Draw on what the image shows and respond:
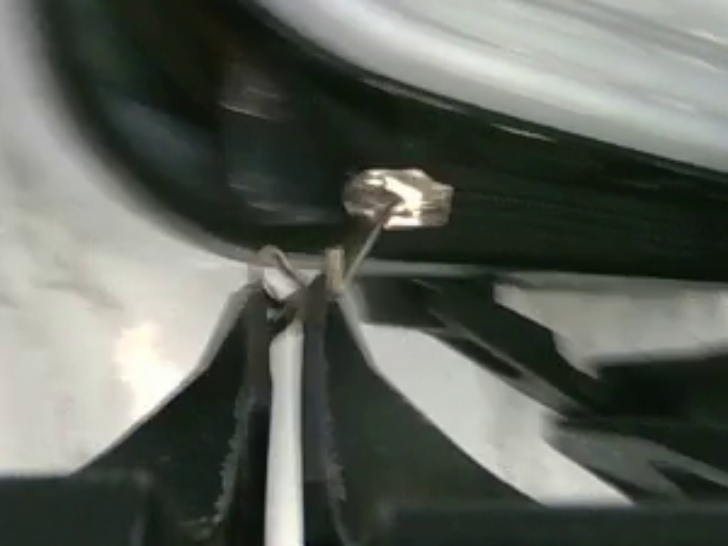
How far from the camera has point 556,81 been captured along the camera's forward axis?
0.168m

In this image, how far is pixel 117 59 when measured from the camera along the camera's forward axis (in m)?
0.179

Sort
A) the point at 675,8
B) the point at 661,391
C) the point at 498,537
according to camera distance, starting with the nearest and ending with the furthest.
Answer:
1. the point at 498,537
2. the point at 675,8
3. the point at 661,391

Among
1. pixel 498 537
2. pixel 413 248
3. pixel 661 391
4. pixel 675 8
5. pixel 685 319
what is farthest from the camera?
pixel 685 319

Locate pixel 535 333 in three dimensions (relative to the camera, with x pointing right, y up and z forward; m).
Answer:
(0.045, -0.016, 0.259)

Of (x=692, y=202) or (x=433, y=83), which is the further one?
(x=692, y=202)

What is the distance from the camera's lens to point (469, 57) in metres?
0.163

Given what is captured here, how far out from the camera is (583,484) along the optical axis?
0.364 m

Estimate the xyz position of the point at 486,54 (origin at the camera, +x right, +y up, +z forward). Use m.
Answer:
(0.021, 0.038, 0.163)

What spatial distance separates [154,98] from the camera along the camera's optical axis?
0.590 ft

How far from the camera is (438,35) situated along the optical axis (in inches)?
6.35

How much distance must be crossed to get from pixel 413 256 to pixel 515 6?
0.065 m

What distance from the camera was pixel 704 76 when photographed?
16.7 centimetres

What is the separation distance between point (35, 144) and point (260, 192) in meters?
0.129

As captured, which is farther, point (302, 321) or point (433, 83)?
point (433, 83)

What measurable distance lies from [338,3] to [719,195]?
0.107 m

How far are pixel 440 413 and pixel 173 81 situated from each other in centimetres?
19.0

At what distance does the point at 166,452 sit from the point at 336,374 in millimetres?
27

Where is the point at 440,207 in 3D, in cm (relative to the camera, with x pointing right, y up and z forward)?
(1.5, 1.4, 19.4)

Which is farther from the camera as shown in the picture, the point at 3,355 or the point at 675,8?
the point at 3,355

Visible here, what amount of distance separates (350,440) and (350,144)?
0.103 meters

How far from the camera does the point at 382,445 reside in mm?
88

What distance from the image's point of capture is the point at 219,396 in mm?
100
